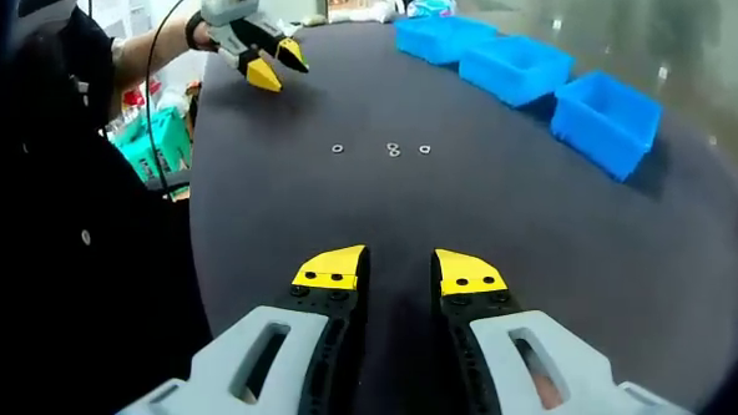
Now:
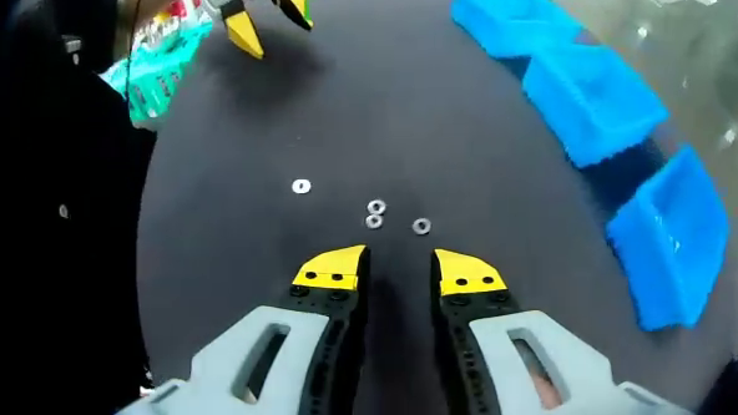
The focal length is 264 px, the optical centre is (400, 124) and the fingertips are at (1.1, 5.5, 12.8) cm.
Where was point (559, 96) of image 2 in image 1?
[491, 69]
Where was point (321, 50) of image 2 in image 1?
[312, 88]
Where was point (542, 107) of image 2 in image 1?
[482, 81]
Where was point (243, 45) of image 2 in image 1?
[263, 83]
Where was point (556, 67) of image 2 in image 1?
[485, 52]
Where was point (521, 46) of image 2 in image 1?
[456, 47]
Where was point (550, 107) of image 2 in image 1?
[487, 80]
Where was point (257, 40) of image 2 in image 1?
[275, 77]
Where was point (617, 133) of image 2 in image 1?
[537, 72]
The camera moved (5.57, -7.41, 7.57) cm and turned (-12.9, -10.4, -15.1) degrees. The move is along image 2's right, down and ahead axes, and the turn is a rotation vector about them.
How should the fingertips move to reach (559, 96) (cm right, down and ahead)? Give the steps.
Match in image 1: (491, 69)
Lens distortion: significant, but it mostly cancels in the depth
With the camera's turn undone = (491, 69) rotated by (12.9, 10.4, 15.1) degrees = (579, 33)
Disparity in y = 33 − 96 = -63 px
Pixels from centre = 33 − 124 = -91 px
Depth = (focal length × move down − pixels from centre × move ahead) ÷ disparity = (264 × (-7.41) − (-91) × 7.57) ÷ (-63) = (-1956.24 − (-688.87)) ÷ (-63) = -1267.37 ÷ (-63) = 20.1 cm
Right of the camera ≈ 13.8 cm
Down from the camera ≈ -2.5 cm
From the fingertips = (right, down, depth) − fingertips = (13.8, -2.5, 20.1) − (1.1, 5.5, 12.8) = (12.7, -8.0, 7.3) cm
Would the fingertips close on that exact spot? no
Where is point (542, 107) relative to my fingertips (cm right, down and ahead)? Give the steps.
Match in image 1: (482, 81)
Lens distortion: significant, but it mostly cancels in the depth
With the camera's turn undone = (482, 81) rotated by (12.9, 10.4, 15.1) degrees = (563, 44)
Disparity in y = 44 − 107 = -63 px
Pixels from centre = 44 − 124 = -80 px
Depth = (focal length × move down − pixels from centre × move ahead) ÷ disparity = (264 × (-7.41) − (-80) × 7.57) ÷ (-63) = (-1956.24 − (-605.6)) ÷ (-63) = -1350.64 ÷ (-63) = 21.4 cm
Right of the camera ≈ 12.8 cm
Down from the camera ≈ -1.5 cm
From the fingertips = (right, down, depth) − fingertips = (12.8, -1.5, 21.4) − (1.1, 5.5, 12.8) = (11.7, -7.0, 8.6) cm
Would the fingertips close on that exact spot? no
